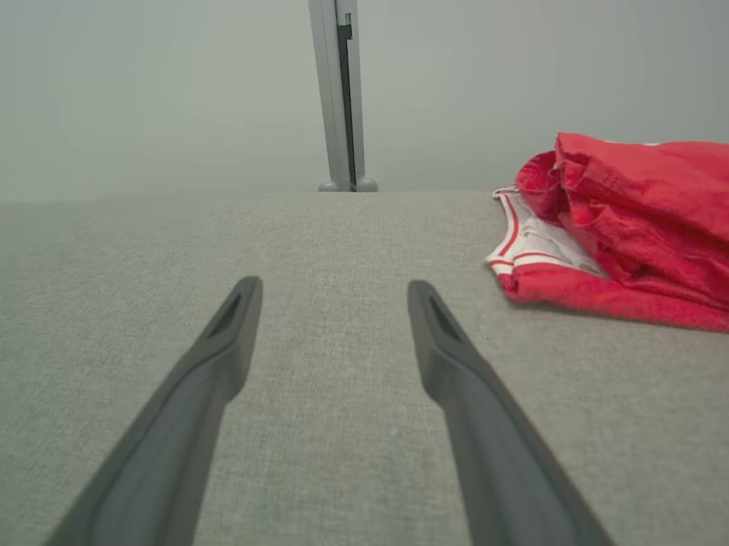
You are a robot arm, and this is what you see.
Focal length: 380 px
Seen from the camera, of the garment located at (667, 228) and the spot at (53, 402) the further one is the garment located at (667, 228).
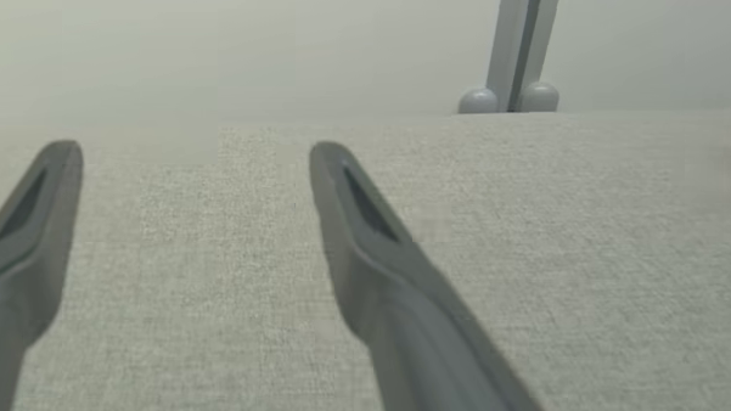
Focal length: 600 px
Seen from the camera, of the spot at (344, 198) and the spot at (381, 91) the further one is the spot at (381, 91).
